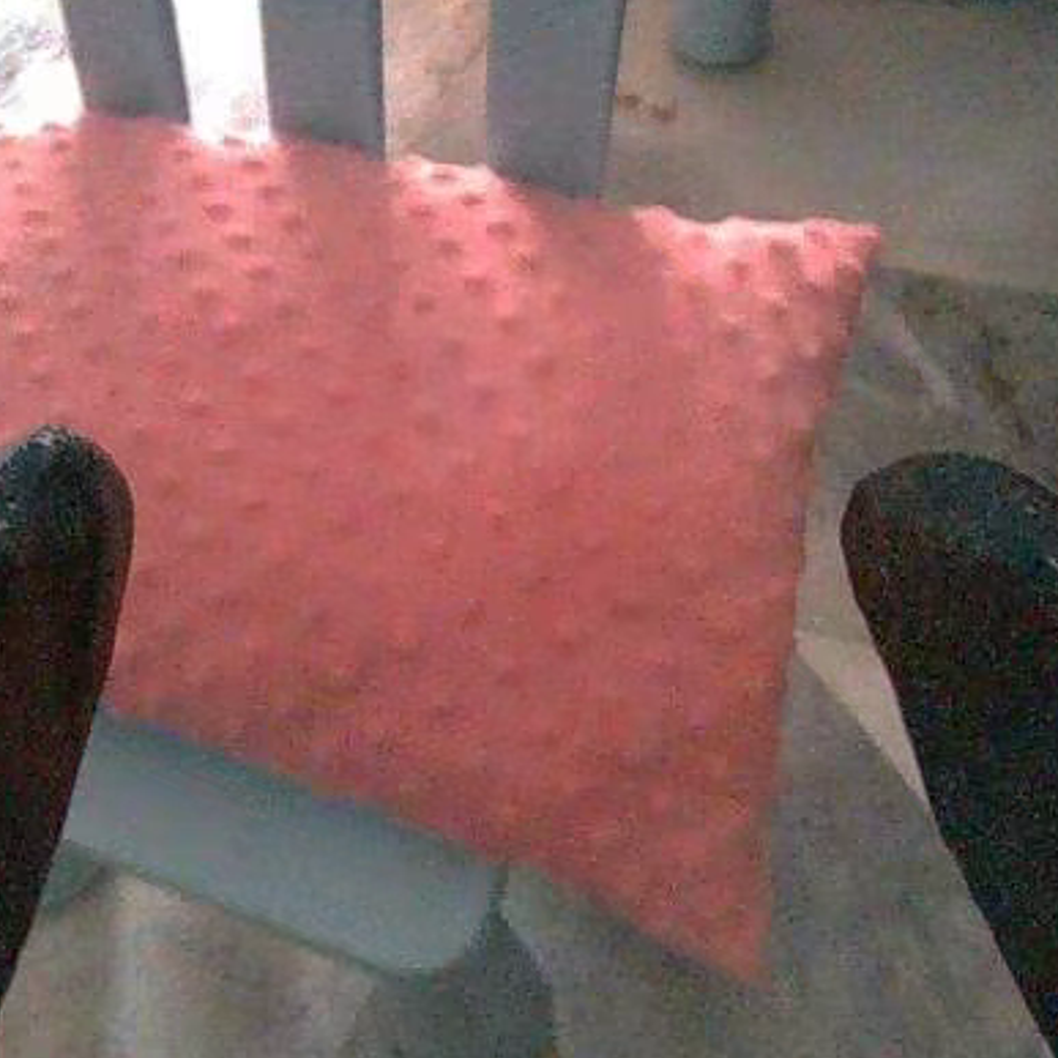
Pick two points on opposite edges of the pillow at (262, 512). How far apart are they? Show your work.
True span: about 21.4 cm
Endpoints: (191, 731), (378, 162)
Span in pixels = sqrt((378 - 191)^2 + (731 - 162)^2) = 599 px
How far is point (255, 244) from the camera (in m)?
0.391
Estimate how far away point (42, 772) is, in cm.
8.1
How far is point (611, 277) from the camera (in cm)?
37.5
